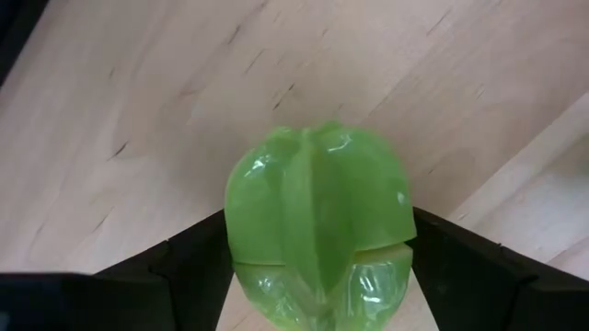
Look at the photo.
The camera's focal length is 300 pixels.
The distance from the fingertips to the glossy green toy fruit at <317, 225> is 39 mm.
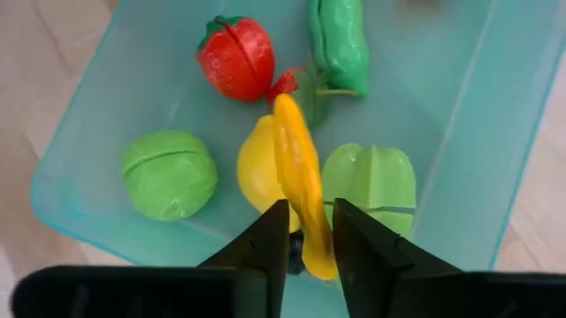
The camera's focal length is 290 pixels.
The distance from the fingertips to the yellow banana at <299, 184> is 17 mm.
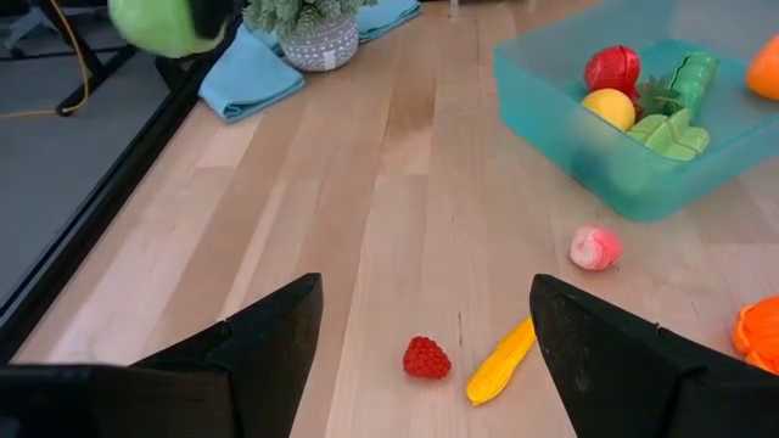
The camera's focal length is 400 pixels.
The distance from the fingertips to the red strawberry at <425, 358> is 125 mm.
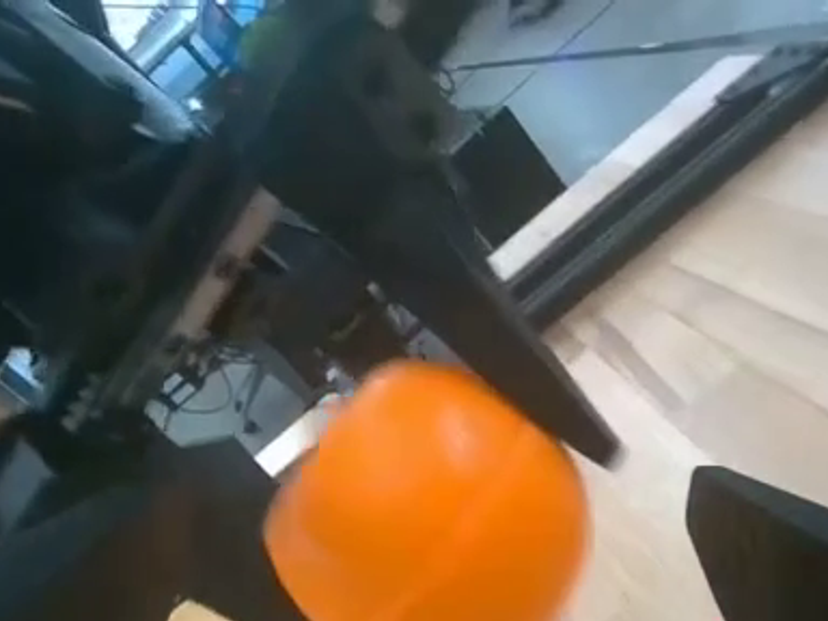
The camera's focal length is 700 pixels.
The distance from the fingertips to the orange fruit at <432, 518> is 5 mm.
